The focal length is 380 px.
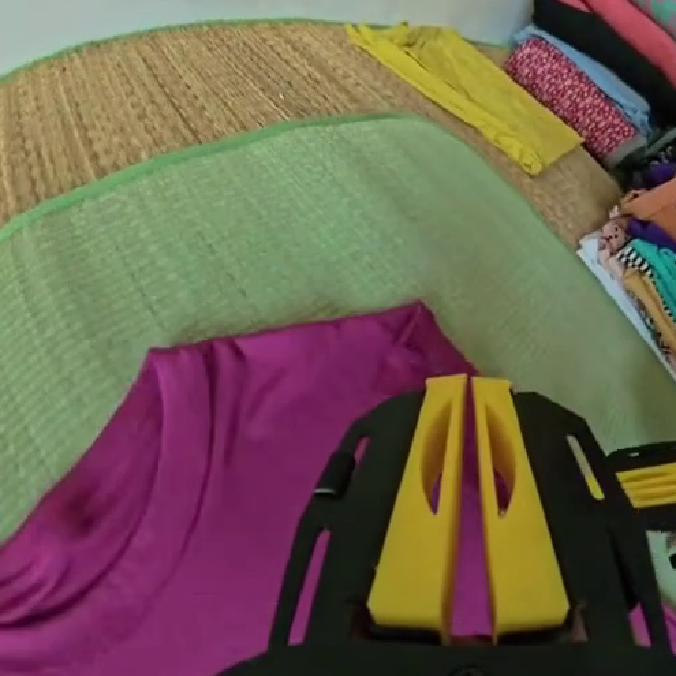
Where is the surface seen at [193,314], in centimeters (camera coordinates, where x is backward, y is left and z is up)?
(-24.2, 9.1, 1.6)

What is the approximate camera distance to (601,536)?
0.056 m

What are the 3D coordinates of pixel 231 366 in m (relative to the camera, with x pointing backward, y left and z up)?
(-0.219, 0.060, -0.015)

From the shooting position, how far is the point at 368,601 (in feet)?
0.197

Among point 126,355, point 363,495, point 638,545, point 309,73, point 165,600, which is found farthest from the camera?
point 309,73

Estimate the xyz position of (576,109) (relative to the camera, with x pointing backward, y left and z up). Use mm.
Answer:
(-544, -387, 436)

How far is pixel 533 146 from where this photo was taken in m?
0.476

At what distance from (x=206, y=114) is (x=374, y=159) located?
0.549 ft

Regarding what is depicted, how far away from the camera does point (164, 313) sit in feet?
0.782

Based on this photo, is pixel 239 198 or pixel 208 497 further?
pixel 239 198

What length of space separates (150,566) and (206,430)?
0.075 metres

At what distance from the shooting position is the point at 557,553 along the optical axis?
57 millimetres

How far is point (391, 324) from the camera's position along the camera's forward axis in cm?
26.3

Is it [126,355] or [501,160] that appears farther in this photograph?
[501,160]

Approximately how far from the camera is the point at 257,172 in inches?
12.31

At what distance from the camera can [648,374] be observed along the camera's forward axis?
0.339 meters

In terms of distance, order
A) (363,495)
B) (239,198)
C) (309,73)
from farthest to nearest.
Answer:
(309,73), (239,198), (363,495)

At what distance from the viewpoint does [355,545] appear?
7.1cm

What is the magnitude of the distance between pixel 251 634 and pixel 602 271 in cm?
47.1

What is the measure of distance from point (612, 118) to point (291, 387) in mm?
705

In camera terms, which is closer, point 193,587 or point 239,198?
point 193,587

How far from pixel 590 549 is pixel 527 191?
0.474m

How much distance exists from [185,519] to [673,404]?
0.499m
